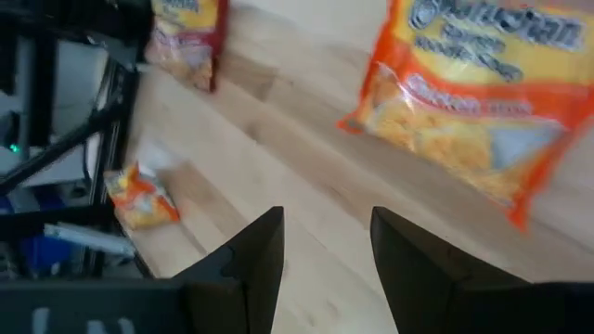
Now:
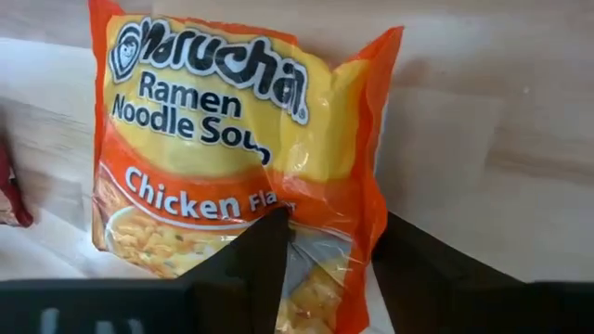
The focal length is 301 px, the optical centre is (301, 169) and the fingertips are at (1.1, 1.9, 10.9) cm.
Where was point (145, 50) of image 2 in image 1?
[446, 11]
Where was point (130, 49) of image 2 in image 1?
[429, 10]
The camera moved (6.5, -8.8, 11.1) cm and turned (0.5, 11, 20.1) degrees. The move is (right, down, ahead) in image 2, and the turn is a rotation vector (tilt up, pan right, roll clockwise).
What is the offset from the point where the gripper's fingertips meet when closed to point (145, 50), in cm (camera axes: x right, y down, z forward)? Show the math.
In image 1: (446, 11)
Lens distortion: small
Without the rotation = (446, 11) rotated by (-0.5, -11, -20.1) degrees = (323, -6)
Shift in x = 323 − 145 = 178 px
Pixels from centre = 323 − 301 = 22 px
Depth = (focal length × move right − pixels from centre × move ahead) / shift = (301 × 6.5 − 22 × 11.1) / 178 = (1956.5 − 244.2) / 178 = 1712.3 / 178 = 9.6 cm
Right of the camera = (x − centre x) × depth / focal length = (145 − 301) × 9.6 / 301 = -5.0 cm
Down from the camera = (y − centre y) × depth / focal length = (50 − 169) × 9.6 / 301 = -3.8 cm
Offset = (right, down, depth) − fingertips = (-5.0, -3.8, 9.6) − (1.1, 1.9, 10.9) = (-6.1, -5.7, -1.3) cm
Between the fingers? no
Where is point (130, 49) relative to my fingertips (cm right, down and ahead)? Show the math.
In image 1: (429, 10)
Lens distortion: small
Without the rotation = (429, 10) rotated by (-0.5, -11, -20.1) degrees = (308, -3)
Shift in x = 308 − 130 = 178 px
Pixels from centre = 308 − 301 = 7 px
Depth = (focal length × move right − pixels from centre × move ahead) / shift = (301 × 6.5 − 7 × 11.1) / 178 = (1956.5 − 77.7) / 178 = 1878.8 / 178 = 10.6 cm
Right of the camera = (x − centre x) × depth / focal length = (130 − 301) × 10.6 / 301 = -6.0 cm
Down from the camera = (y − centre y) × depth / focal length = (49 − 169) × 10.6 / 301 = -4.2 cm
Offset = (right, down, depth) − fingertips = (-6.0, -4.2, 10.6) − (1.1, 1.9, 10.9) = (-7.1, -6.1, -0.3) cm
Between the fingers? no
